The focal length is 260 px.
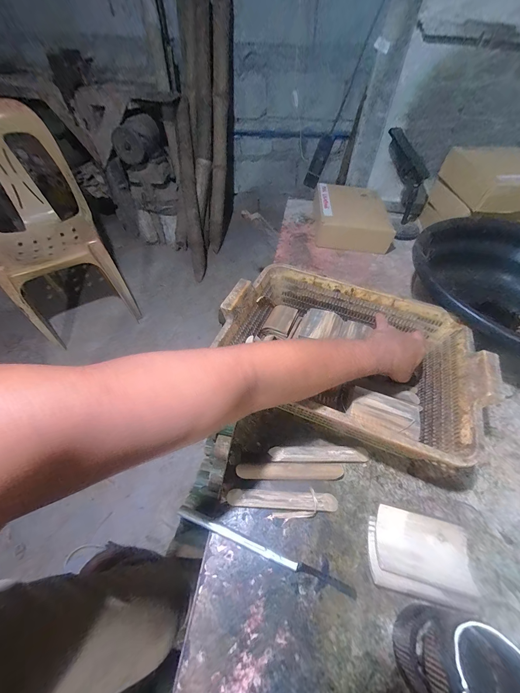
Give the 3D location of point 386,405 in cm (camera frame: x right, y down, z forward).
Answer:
(19.0, 8.9, 39.7)

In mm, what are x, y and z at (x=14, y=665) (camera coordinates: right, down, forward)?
(-297, 385, 318)

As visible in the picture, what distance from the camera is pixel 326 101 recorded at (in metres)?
1.41

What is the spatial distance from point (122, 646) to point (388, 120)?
48.37 inches

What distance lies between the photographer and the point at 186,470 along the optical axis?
0.89m

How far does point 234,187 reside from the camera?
5.756ft

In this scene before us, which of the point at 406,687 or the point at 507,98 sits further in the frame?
the point at 507,98

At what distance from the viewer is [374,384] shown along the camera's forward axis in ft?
1.62

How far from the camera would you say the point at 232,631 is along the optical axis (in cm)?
30.1

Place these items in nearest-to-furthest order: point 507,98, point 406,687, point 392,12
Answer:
point 406,687
point 392,12
point 507,98

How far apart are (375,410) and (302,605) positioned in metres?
0.26

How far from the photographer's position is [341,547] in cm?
35.3

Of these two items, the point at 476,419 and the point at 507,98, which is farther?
the point at 507,98

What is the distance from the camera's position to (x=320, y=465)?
0.40m

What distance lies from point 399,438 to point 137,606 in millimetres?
428

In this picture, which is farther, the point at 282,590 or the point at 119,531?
the point at 119,531

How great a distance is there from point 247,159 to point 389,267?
135.7 cm

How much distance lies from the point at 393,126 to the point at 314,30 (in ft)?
2.80

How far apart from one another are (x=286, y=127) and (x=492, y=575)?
192.4 cm

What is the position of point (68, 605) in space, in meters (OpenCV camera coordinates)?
(-0.263, 0.355, 0.361)

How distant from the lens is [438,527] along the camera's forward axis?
0.36 metres

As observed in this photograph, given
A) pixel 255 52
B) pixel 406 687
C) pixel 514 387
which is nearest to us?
pixel 406 687

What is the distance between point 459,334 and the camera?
46.7cm
